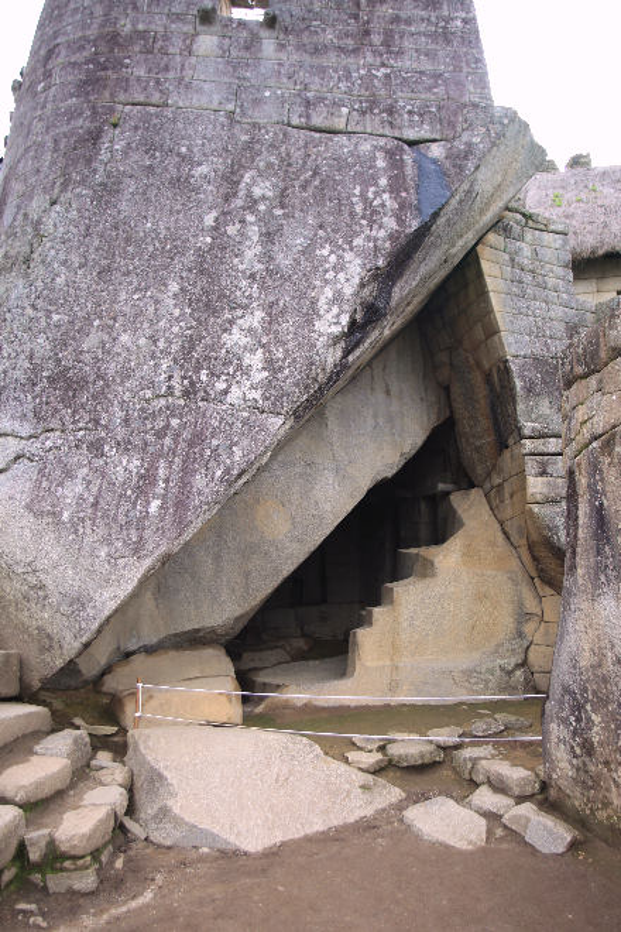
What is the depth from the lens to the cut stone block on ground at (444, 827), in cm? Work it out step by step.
Opposite edges: (403, 812), (487, 836)
True span across the view ~ 36.8 cm
Span in the image = sqrt((487 - 403)**2 + (836 - 812)**2) = 87 px
Focal length ~ 700 px
Depth = focal length * true span / span in the image = 700 * 36.8 / 87 = 296.1 cm
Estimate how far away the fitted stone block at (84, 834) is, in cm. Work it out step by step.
Opposite edges: (53, 832), (113, 831)
True span across the view ~ 22.7 cm
Span in the image = sqrt((113 - 53)**2 + (832 - 831)**2) = 60 px
Depth = focal length * true span / span in the image = 700 * 22.7 / 60 = 264.8 cm
